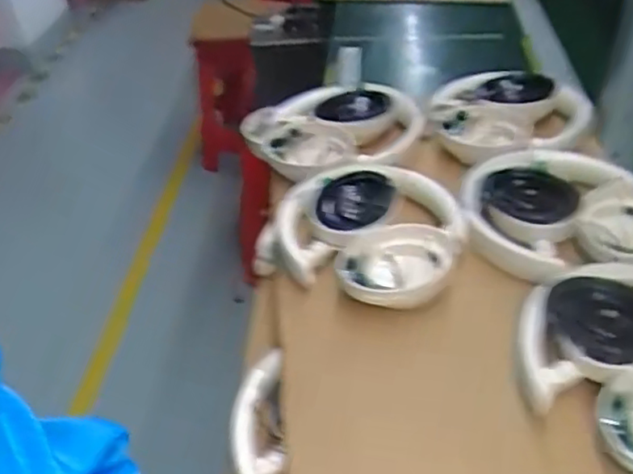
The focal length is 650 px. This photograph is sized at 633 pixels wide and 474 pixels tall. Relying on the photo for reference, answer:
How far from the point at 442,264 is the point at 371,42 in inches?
27.39

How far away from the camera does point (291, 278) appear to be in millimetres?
526

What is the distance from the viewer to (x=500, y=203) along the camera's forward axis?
1.808 ft

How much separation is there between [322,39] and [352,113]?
2.206 feet

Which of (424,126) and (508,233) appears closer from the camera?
(508,233)

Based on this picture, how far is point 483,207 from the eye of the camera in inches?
22.09

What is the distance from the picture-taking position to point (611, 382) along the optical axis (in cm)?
40.3

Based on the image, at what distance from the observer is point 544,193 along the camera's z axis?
562mm

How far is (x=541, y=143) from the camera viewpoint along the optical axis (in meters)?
0.64

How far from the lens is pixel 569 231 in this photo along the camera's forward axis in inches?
20.75

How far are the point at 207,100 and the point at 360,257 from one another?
6.186 feet

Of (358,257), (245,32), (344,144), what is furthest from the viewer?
(245,32)

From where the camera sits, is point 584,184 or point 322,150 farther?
point 322,150

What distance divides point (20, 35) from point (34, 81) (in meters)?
0.20

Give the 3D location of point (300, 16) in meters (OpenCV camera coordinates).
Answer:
(-0.035, -0.489, 1.432)

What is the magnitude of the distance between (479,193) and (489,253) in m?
0.07

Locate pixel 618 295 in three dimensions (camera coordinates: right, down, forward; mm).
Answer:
(219, 43, 457)

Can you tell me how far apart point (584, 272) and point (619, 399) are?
0.12 metres

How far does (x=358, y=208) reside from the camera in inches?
22.07

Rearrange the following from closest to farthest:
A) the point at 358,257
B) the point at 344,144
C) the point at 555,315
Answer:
1. the point at 555,315
2. the point at 358,257
3. the point at 344,144

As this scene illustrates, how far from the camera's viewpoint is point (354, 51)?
1.07 meters

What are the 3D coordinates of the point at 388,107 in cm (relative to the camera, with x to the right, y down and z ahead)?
(7.7, -13.8, 68.6)
